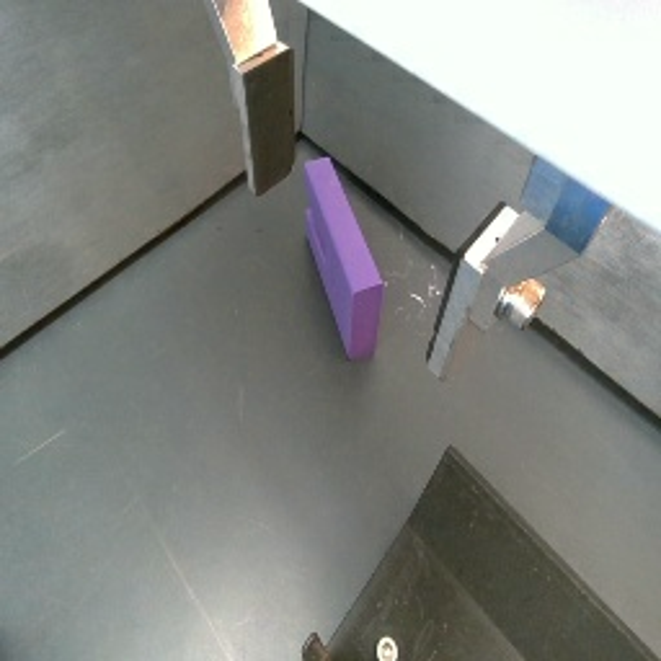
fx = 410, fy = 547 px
Input: please estimate depth for pixel (509, 422)
Use inches. Leave out the unit.
Output: 10.1
Input: So how much further back is pixel (73, 406) than pixel (447, 566), then? Use inches. Leave out the unit.
Output: 2.0
Input: Find the depth of pixel (326, 533). Use inches. Leave out the unit.
Output: 8.8
Input: What's the as-the-crow-flies distance from pixel (447, 566) to pixel (564, 435)? Use inches. Leave out the unit.
Output: 4.2
